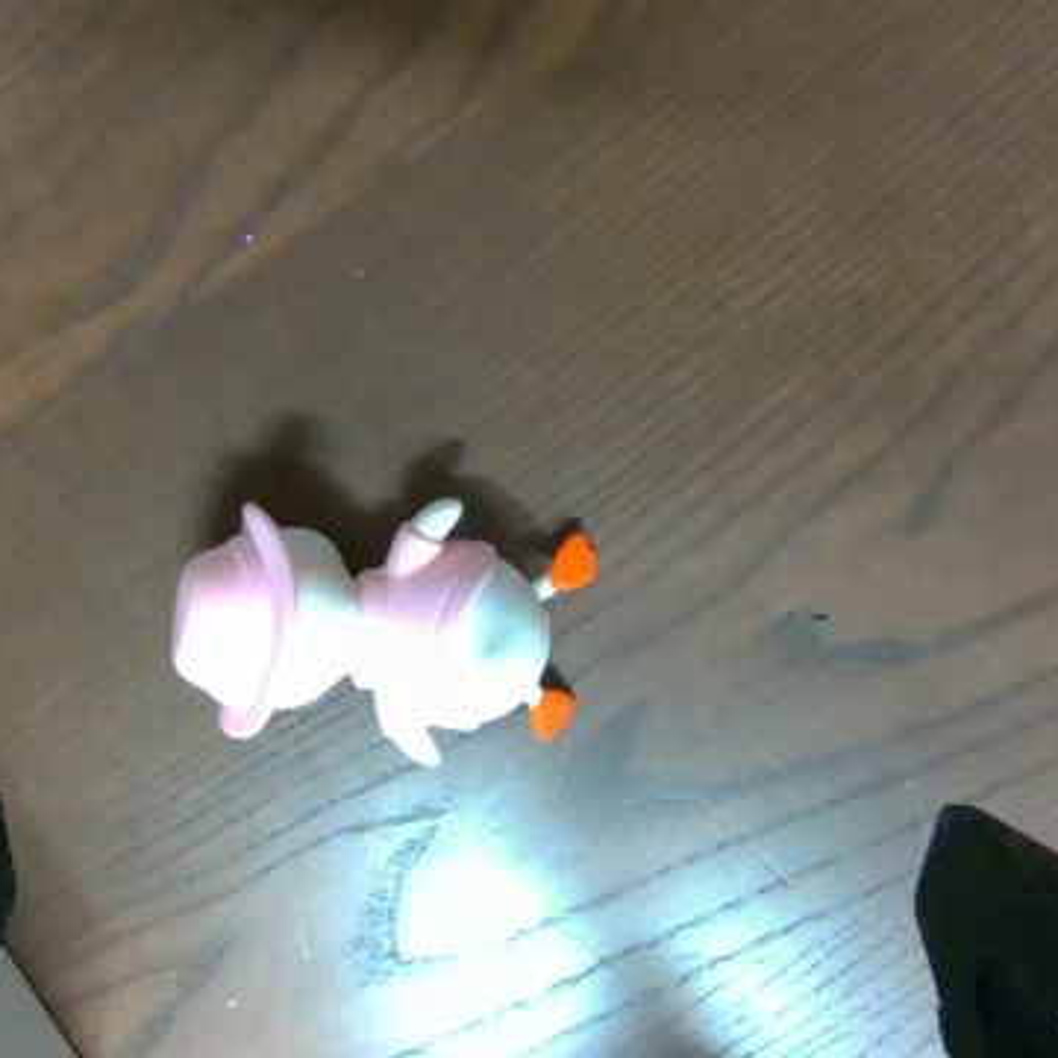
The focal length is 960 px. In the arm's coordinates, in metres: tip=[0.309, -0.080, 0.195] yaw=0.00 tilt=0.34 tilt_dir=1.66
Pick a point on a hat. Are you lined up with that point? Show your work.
Hat: at (239, 577)
Where the gripper would land: (473, 602)
Error right in the picture ≈ -0.062 m
Error up in the picture ≈ 0.007 m
Picture right, in the arm's axes = (cos(yaw), sin(yaw)) = (cos(0.00), sin(0.00)) = (1.000, 0.000)
Picture up, in the arm's axes = (-sin(yaw), cos(yaw)) = (0.000, 1.000)
Move = error right × picture right + error up × picture up = -0.062 × (1.000, 0.000) + 0.007 × (0.000, 1.000) = (-0.062, 0.007) m
New position = tip + move = (0.309, -0.080) + (-0.062, 0.007) = (0.247, -0.073) m
Distance to move = √((-0.062)² + 0.007²) = 0.062 m
Lined up (within 0.02 m)? 0.062 ≥ 0.02, so no
